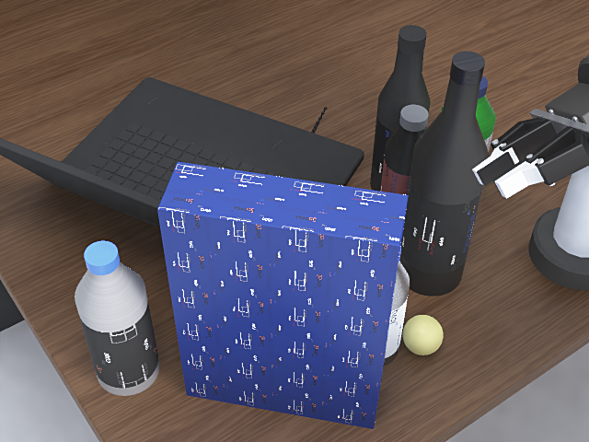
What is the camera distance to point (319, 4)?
1.396 metres

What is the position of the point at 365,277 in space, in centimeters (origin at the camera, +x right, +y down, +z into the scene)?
(5.8, 4.6, 71.7)

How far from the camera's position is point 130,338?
846mm

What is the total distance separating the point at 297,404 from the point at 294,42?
24.95 inches

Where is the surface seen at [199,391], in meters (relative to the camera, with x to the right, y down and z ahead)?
(-0.097, 0.174, 0.902)

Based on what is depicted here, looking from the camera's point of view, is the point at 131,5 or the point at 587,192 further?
the point at 131,5

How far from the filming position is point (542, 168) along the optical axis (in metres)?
0.574

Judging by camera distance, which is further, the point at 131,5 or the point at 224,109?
the point at 131,5

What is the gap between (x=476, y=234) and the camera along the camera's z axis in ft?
3.502

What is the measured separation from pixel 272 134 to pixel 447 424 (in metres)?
0.461

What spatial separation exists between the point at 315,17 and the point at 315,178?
36.6 cm

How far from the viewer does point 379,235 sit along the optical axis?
688 millimetres

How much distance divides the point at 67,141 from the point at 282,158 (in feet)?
0.954

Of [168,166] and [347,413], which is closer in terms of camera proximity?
[347,413]

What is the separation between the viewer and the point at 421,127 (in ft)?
3.140

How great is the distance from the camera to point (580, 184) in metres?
0.936

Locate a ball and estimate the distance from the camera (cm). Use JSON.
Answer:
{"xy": [422, 334], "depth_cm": 92.0}

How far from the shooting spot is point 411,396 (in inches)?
35.99
